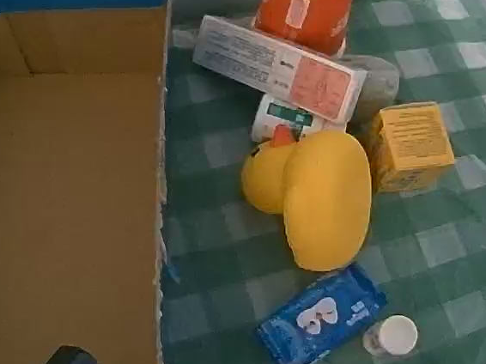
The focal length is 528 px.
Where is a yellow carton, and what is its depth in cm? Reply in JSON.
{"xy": [409, 145], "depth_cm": 35.1}
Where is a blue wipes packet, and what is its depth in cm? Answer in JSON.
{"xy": [321, 320], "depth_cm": 33.2}
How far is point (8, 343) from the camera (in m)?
0.308
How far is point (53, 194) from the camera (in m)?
0.348
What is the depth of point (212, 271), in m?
0.362
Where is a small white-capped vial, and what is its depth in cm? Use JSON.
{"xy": [393, 335], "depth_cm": 33.9}
